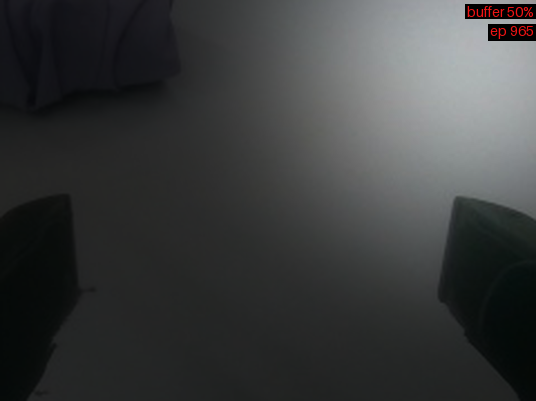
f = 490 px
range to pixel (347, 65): 29.9 centimetres
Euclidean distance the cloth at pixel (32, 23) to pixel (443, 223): 20.3 centimetres
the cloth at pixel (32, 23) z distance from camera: 20.9 centimetres
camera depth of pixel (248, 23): 32.7 centimetres
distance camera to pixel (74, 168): 21.8 centimetres
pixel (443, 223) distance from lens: 21.6 centimetres
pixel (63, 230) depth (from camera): 8.5 centimetres
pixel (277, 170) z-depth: 23.0 centimetres
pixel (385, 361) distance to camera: 17.0 centimetres
